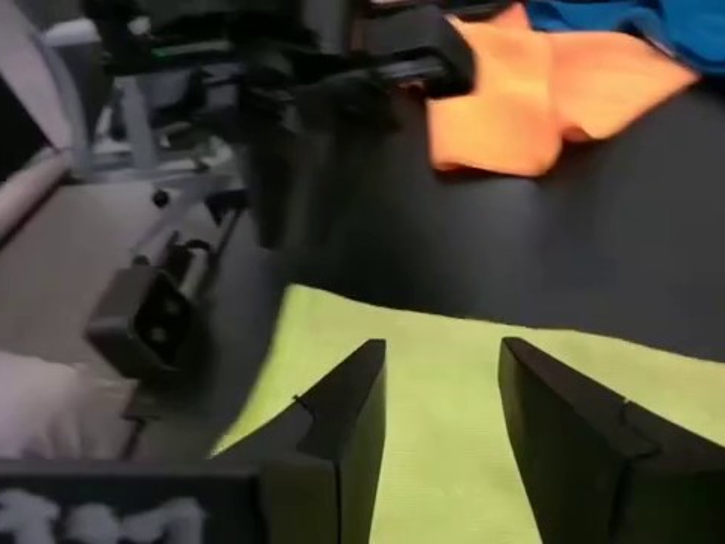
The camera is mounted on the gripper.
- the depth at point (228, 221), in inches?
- 14 inches
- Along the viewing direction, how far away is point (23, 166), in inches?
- 92 inches
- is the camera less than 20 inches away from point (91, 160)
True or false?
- false
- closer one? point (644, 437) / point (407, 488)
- point (644, 437)
